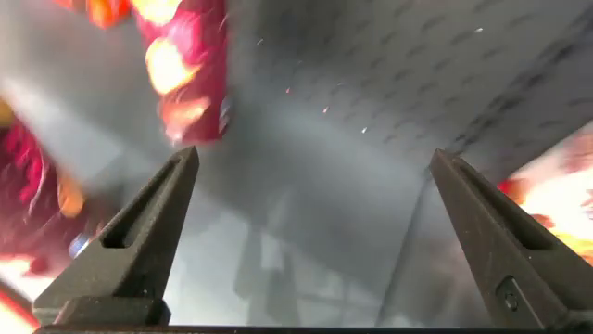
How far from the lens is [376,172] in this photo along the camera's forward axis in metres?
0.35

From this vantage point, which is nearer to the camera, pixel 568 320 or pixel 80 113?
pixel 568 320

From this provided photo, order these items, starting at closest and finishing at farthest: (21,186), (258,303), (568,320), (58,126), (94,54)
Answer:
1. (568,320)
2. (21,186)
3. (258,303)
4. (58,126)
5. (94,54)

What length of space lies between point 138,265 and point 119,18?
1.409 ft

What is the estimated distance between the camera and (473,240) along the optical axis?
3.79 inches

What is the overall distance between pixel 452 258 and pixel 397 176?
3.96 inches

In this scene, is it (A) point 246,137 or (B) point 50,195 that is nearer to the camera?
(B) point 50,195

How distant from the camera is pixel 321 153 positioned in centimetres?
34.6

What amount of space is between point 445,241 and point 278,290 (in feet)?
0.60

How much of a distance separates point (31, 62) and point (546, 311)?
1.554 ft

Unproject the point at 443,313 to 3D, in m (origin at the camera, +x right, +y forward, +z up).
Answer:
(0.134, 0.273, -0.133)

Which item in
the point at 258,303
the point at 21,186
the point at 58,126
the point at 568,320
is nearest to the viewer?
the point at 568,320

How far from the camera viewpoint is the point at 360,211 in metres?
0.32

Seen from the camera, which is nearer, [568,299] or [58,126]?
[568,299]

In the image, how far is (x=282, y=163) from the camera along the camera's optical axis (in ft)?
1.08

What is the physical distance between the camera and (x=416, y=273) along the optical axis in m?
0.29

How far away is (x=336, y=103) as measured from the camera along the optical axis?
33.9 cm

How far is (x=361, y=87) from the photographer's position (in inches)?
12.41

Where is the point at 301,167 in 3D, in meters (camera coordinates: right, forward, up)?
(0.006, 0.332, -0.001)

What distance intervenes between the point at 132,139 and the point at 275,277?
7.71 inches

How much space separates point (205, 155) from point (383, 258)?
0.675 ft

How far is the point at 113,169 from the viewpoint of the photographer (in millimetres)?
284

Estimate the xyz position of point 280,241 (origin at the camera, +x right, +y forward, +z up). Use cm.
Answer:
(-1.5, 28.1, -7.0)
